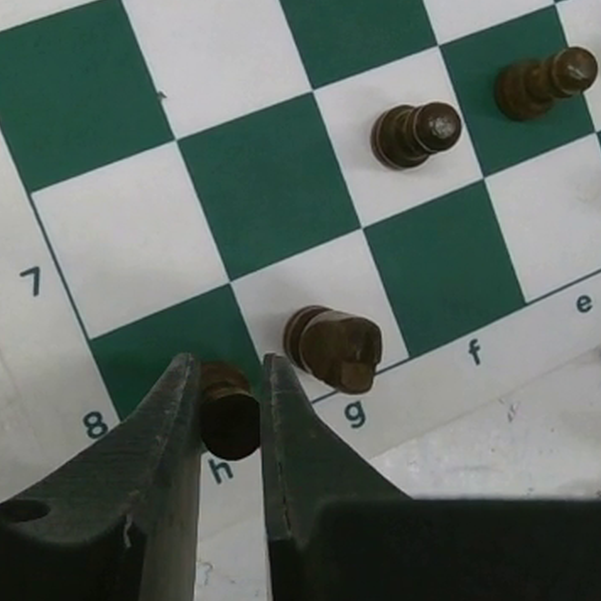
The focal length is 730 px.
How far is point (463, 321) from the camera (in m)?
0.196
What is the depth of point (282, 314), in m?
0.185
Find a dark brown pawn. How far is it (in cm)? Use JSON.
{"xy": [537, 83], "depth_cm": 18.2}
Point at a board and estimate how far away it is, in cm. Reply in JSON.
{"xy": [154, 32], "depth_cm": 17.6}
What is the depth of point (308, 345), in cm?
16.7
